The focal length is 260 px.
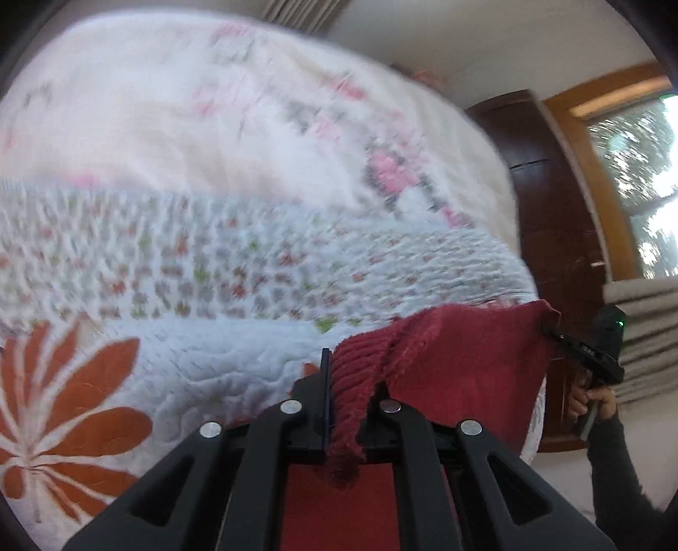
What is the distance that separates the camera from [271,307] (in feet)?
0.702

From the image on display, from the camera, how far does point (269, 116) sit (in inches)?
19.93

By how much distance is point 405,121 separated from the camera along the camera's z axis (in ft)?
2.474

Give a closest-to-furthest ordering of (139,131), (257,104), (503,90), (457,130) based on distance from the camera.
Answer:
(139,131), (257,104), (457,130), (503,90)

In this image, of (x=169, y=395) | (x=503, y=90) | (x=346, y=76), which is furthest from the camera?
(x=503, y=90)

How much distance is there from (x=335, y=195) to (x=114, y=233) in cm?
41.2

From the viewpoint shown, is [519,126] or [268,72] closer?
[268,72]

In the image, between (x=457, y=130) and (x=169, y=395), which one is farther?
(x=457, y=130)

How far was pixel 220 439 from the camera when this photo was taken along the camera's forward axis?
2.31 inches

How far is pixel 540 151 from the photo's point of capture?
0.919 meters

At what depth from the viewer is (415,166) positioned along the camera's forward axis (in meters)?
0.680

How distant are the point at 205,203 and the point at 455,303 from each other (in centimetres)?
37.1

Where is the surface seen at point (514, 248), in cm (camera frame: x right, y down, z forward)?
(70.7, -11.8, 89.1)

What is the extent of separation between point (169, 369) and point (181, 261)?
0.290ft

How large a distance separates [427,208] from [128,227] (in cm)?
62.2

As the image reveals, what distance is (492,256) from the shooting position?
447mm

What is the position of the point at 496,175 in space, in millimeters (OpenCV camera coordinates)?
(659, -431, 908)

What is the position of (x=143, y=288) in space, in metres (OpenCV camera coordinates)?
(-0.142, 0.007, 0.153)

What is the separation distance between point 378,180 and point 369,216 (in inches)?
4.77

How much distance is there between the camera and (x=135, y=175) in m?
0.322

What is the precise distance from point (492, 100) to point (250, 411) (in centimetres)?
175.5

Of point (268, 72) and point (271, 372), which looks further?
point (268, 72)

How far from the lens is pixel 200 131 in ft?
1.359
